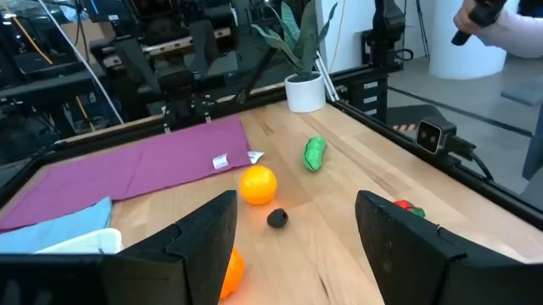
Compared with the fingertips, the orange-yellow ball at 259,180 sits off to the side by 3.1 cm to the left.
Measured along the approach axis, the fingertips are short of the orange-yellow ball at 259,180 by 24.5 cm.
